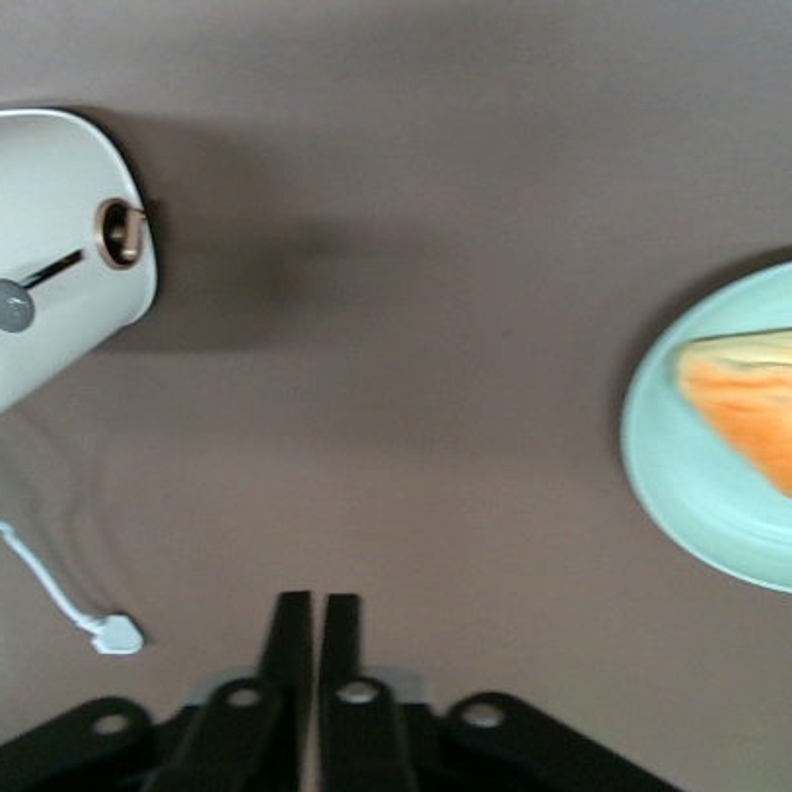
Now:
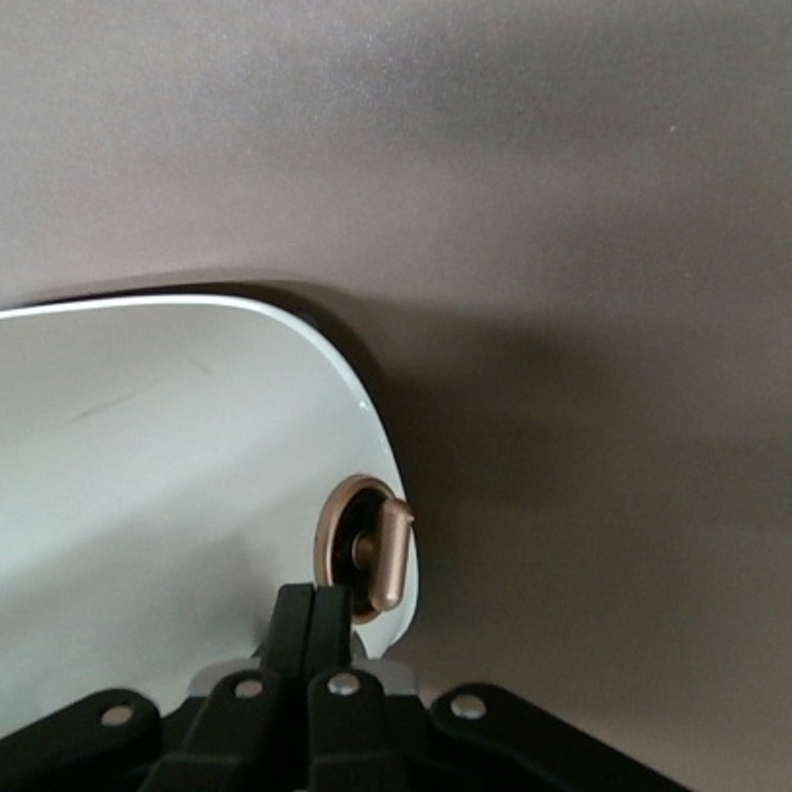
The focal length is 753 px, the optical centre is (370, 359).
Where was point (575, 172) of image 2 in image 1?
[211, 47]
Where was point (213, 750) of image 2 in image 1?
on the gripper
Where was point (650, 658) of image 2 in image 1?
[271, 301]
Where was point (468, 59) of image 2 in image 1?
out of view
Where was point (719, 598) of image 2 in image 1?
[294, 260]
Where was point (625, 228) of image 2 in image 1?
[235, 74]
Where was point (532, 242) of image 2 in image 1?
[197, 81]
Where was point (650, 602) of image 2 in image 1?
[267, 269]
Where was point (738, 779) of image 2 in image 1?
[316, 362]
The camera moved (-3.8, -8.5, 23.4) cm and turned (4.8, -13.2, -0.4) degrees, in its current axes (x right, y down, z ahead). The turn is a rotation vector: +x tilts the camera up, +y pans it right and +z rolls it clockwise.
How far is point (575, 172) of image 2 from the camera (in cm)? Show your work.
Same point in image 1: (211, 47)
Lens distortion: small
With the camera's turn undone = (211, 47) rotated by (-4.8, 13.2, 0.4) degrees = (391, 124)
Shift in x = 391 - 575 = -184 px
Pixels from centre = 391 - 370 = 21 px
Depth = (focal length * move right - pixels from centre * move ahead) / shift = (753 * (-3.8) - 21 * 23.4) / (-184) = (-2861.4 - 491.4) / (-184) = -3352.8 / (-184) = 18.2 cm
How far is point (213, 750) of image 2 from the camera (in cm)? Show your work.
Same point in image 1: it moves with the camera, so can't triangulate
Depth by eye ≈ 9.4 cm
